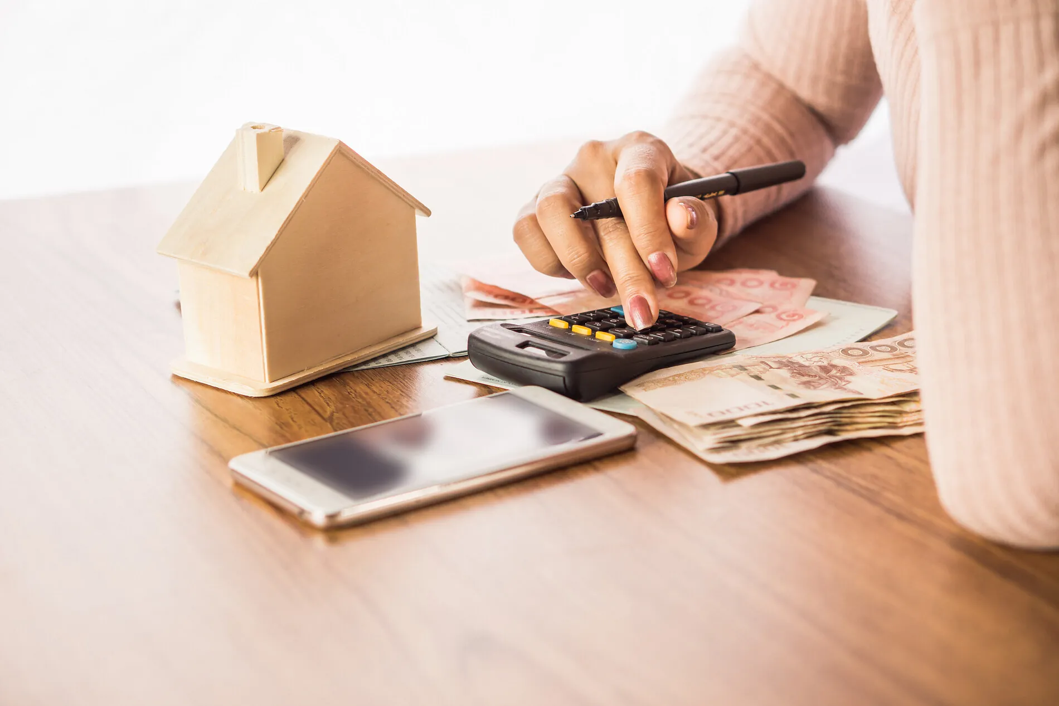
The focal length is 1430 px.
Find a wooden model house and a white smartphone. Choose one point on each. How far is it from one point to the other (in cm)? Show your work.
Wooden model house: pixel (294, 263), depth ≈ 57.1 cm
White smartphone: pixel (429, 457), depth ≈ 50.6 cm
Offset in the image plane ≈ 9.4 cm
Depth offset = 57.1 - 50.6 = 6.5 cm
Distance = √(offset in the image plane² + depth offset²) = √(9.4² + 6.5²) = 11.4 cm
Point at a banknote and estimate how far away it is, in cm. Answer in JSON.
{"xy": [777, 382], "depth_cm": 55.8}
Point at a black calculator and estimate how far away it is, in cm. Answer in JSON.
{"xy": [590, 350], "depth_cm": 56.7}
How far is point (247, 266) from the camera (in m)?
0.55
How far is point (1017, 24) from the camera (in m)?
0.49
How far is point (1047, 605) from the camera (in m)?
0.44
